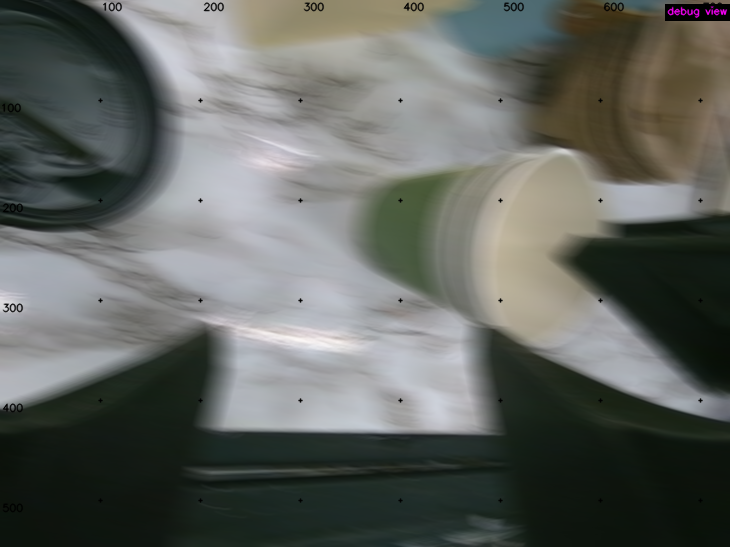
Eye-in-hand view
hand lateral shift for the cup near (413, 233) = Right by 28mm
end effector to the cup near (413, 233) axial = 75mm
